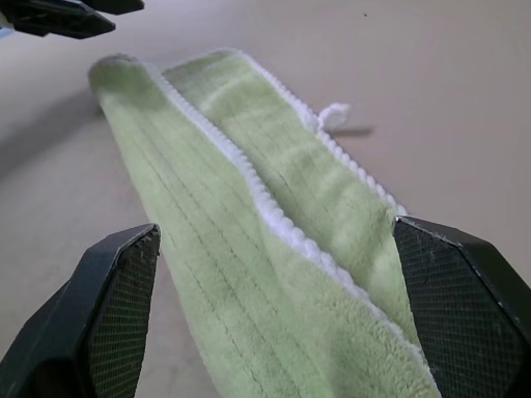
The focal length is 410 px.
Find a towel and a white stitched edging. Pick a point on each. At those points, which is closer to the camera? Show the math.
Towel: at (278, 245), depth ≈ 20.0 cm
White stitched edging: at (252, 179), depth ≈ 25.0 cm
Compare the depths: 20.0 < 25.0
Closer to the camera: towel
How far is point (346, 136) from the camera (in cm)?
28.3
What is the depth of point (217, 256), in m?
0.217
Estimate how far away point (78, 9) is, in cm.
36.1
